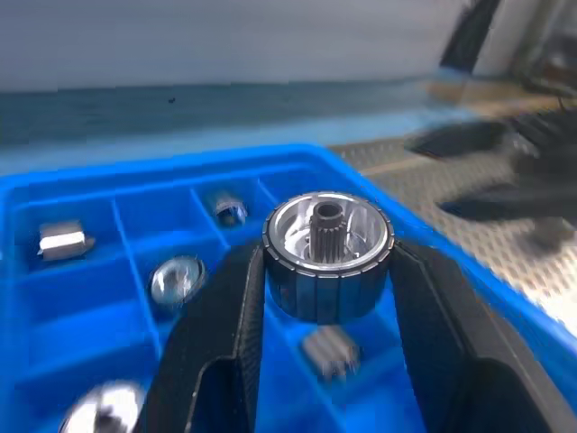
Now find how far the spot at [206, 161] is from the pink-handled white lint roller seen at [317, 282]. Not in this picture.
